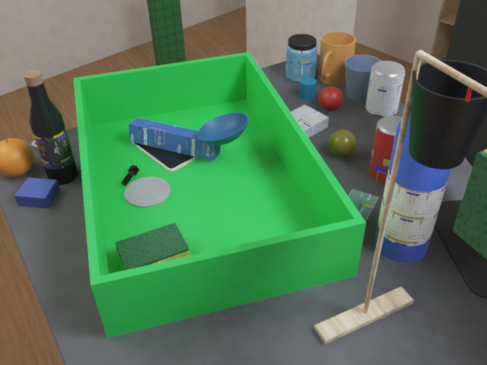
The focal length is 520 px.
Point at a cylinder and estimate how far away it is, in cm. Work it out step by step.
Pixel: (307, 89)
Opposite edges: (307, 100), (308, 78)
Size in the image = √((308 - 307)² + (100 - 78)²) = 22 px
Physical size ≈ 5.5 cm
Depth = focal length × physical size / size in the image = 520 × 5.5 / 22 = 130.0 cm
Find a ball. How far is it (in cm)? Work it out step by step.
Pixel: (342, 143)
Opposite edges: (342, 130), (342, 157)
Size in the image = 157 - 130 = 27 px
Physical size ≈ 5.4 cm
Depth = focal length × physical size / size in the image = 520 × 5.4 / 27 = 104.0 cm
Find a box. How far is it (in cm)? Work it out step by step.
Pixel: (171, 138)
Opposite edges: (128, 127), (220, 149)
Size in the image = √((220 - 128)² + (149 - 127)²) = 95 px
Physical size ≈ 20.2 cm
Depth = focal length × physical size / size in the image = 520 × 20.2 / 95 = 110.6 cm
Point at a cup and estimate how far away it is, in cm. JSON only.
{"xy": [444, 116], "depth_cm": 49.9}
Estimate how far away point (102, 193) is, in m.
1.020
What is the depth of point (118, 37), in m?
3.504
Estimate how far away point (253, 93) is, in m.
1.209
